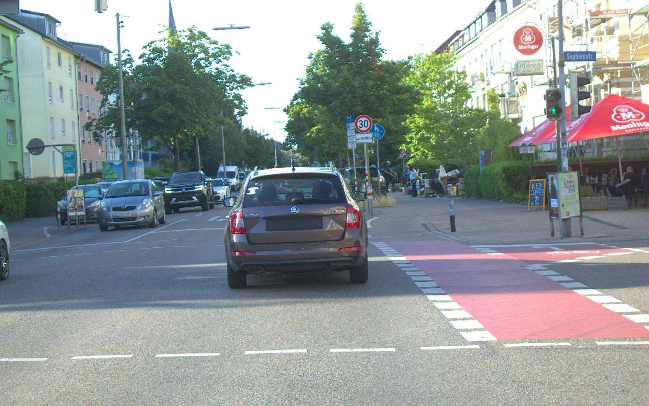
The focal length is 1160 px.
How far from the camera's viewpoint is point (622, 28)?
153 ft

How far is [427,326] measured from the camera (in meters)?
10.6

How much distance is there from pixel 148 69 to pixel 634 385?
63534mm

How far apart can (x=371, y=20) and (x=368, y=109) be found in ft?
11.3

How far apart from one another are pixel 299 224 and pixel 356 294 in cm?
106

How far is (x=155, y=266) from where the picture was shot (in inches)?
716

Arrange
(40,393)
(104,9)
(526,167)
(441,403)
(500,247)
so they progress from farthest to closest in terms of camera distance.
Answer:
(526,167) → (104,9) → (500,247) → (40,393) → (441,403)

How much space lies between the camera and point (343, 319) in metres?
11.1

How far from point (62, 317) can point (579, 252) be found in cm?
925

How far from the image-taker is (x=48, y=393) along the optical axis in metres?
7.83

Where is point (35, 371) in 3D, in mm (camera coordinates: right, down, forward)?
(-2184, 1305, 8824)

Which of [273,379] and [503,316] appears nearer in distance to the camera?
[273,379]

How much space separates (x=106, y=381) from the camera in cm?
825

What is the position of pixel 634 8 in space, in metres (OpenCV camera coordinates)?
(11.84, -7.15, 43.86)

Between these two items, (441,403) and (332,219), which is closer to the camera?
(441,403)

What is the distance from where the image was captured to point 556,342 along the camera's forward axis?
371 inches

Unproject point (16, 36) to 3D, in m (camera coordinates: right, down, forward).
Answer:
(-20.19, -10.66, 76.46)

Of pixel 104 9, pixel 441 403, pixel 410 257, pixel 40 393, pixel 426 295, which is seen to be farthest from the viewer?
pixel 104 9

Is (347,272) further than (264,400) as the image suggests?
Yes

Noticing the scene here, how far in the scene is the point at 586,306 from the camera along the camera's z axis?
1169 cm

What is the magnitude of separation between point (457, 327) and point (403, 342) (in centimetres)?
93

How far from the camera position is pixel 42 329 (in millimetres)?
11163

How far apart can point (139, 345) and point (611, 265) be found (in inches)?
300
